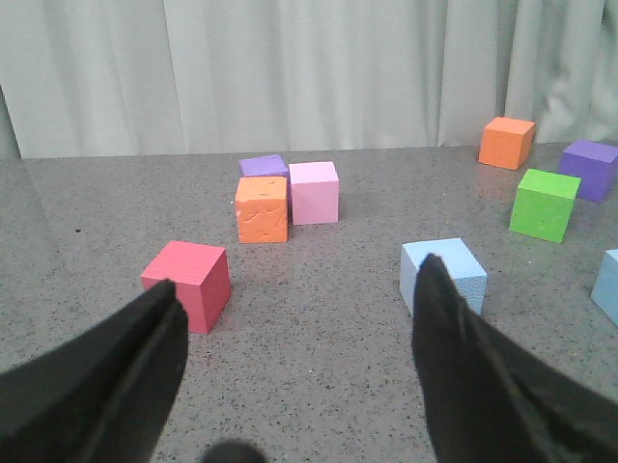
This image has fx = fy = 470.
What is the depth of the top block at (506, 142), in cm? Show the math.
Physical size ~ 7.7 cm
Edges: (501, 167), (511, 119)
Size in the image = sqrt((511 - 501)**2 + (167 - 119)**2) = 49 px
Depth = focal length * physical size / size in the image = 470 * 7.7 / 49 = 73.9 cm
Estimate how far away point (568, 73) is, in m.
0.779
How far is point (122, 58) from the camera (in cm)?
76.4
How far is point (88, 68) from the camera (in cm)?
77.4
